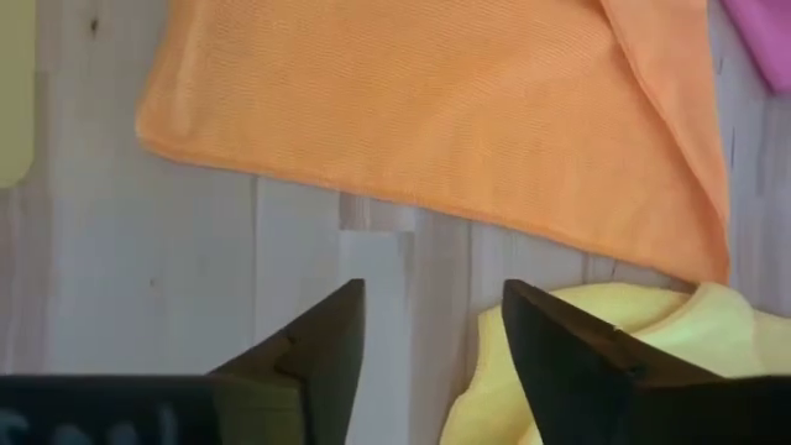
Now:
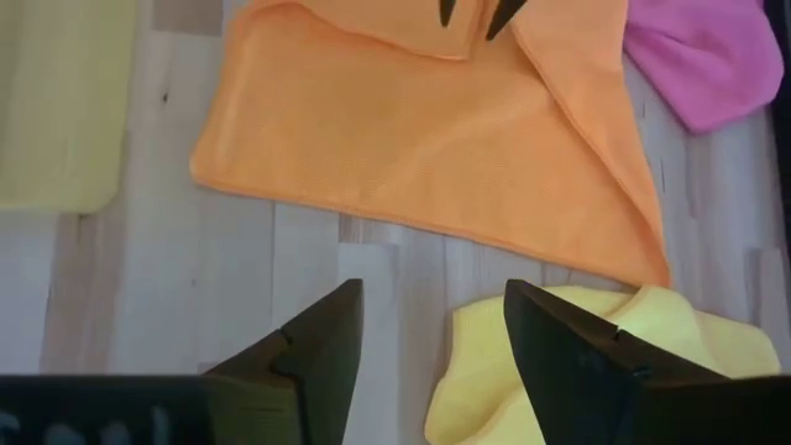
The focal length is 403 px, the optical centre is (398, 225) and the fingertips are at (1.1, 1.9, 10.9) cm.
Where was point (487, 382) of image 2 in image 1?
[515, 396]
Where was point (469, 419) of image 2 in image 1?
[492, 439]
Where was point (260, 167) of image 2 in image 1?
[233, 131]
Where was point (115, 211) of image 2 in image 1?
[34, 185]
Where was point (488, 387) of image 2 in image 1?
[516, 402]
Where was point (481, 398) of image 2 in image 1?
[507, 414]
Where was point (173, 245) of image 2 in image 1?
[121, 232]
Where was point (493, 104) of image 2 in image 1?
[541, 48]
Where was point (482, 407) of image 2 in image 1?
[508, 425]
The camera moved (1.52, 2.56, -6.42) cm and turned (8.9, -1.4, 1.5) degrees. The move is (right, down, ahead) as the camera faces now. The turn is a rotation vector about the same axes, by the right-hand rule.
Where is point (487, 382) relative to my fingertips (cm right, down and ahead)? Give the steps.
In image 1: (515, 396)
Lens distortion: small
With the camera's turn undone = (515, 396) rotated by (-8.9, 1.4, -1.5) degrees = (542, 474)
Parallax in y = 474 - 382 = 92 px
Pixels from centre = 474 - 225 = 249 px
Depth = (focal length * move down - pixels from centre * move ahead) / parallax = (403 * 2.56 - 249 * (-6.42)) / 92 = (1031.68 - (-1598.58)) / 92 = 2630.26 / 92 = 28.6 cm
Right of the camera = (x - centre x) * depth / focal length = (487 - 398) * 28.6 / 403 = 6.3 cm
Down from the camera = (y - centre y) * depth / focal length = (382 - 225) * 28.6 / 403 = 11.1 cm
From the fingertips = (right, down, depth) - fingertips = (6.3, 11.1, 28.6) - (1.1, 1.9, 10.9) = (5.2, 9.2, 17.7) cm
If I closed now, would that point be between the fingertips? no
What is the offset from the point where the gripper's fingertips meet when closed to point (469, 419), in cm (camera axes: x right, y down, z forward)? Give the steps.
In image 1: (492, 439)
Lens distortion: small
With the camera's turn undone = (492, 439) rotated by (-8.9, 1.4, -1.5) degrees = (520, 526)
Parallax in y = 526 - 419 = 107 px
Pixels from centre = 526 - 225 = 301 px
Depth = (focal length * move down - pixels from centre * move ahead) / parallax = (403 * 2.56 - 301 * (-6.42)) / 107 = (1031.68 - (-1932.42)) / 107 = 2964.1 / 107 = 27.7 cm
Right of the camera ≈ 4.9 cm
Down from the camera ≈ 13.5 cm
From the fingertips = (right, down, depth) - fingertips = (4.9, 13.5, 27.7) - (1.1, 1.9, 10.9) = (3.8, 11.6, 16.8) cm
If I closed now, would that point be between the fingertips? no
